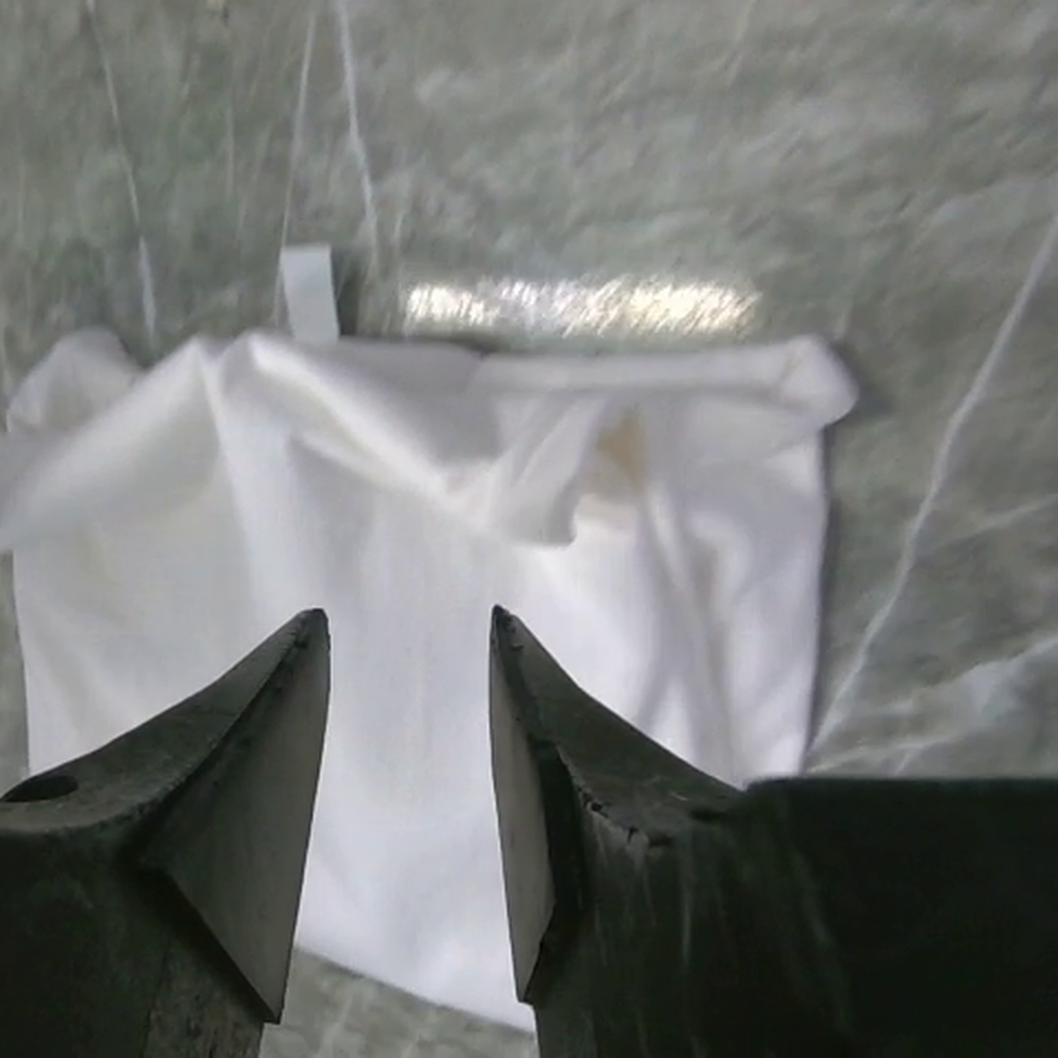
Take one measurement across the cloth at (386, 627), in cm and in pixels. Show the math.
True span ~ 20.6 cm
Edge pixels: (382, 980), (390, 345)
Span in pixels = sqrt((390 - 382)**2 + (980 - 345)**2) = 635 px
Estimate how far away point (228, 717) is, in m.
0.10
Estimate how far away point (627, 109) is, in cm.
21.5
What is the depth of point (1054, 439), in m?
0.18
